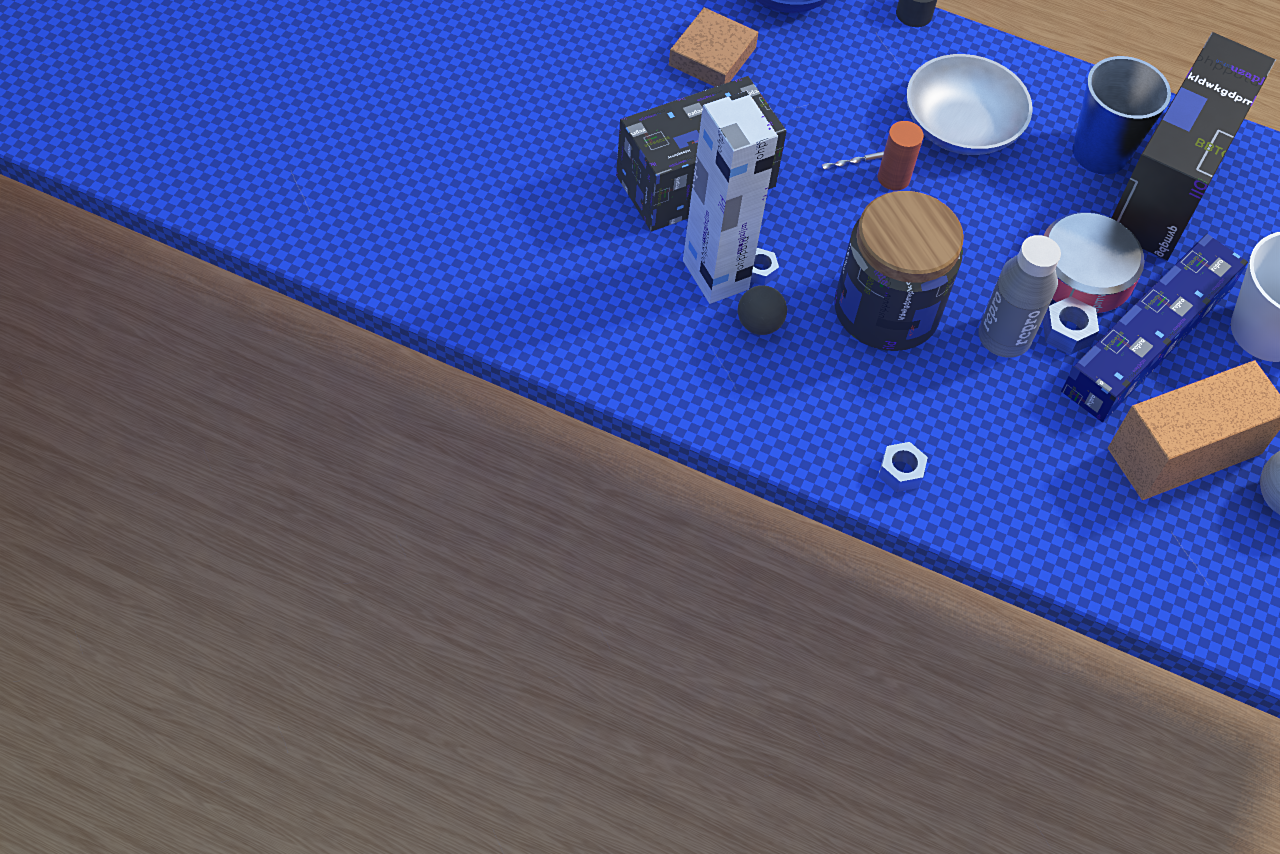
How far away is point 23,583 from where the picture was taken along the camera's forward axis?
1852 mm

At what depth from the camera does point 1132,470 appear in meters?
1.279

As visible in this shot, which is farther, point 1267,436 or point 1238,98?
point 1238,98

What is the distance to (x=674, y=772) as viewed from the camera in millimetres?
1780

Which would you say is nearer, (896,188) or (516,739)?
(896,188)

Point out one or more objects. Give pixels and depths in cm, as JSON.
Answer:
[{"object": "nut", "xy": [907, 457], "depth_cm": 128.0}]

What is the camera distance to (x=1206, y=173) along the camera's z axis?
132.7 centimetres

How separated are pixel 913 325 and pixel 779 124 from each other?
0.205 m

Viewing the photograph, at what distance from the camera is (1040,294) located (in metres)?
1.276

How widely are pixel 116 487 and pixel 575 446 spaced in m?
0.535

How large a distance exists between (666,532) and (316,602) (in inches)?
16.03

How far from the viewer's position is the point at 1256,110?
2337 mm

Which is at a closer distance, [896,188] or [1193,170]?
[1193,170]

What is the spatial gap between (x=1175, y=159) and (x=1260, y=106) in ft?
3.701

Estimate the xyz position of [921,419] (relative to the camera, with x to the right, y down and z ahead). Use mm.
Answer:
(222, -6, 1309)

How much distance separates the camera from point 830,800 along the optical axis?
5.818 feet

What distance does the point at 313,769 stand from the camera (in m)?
1.759

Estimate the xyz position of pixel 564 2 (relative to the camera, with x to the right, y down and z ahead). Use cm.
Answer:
(-6.9, -39.1, 152.5)
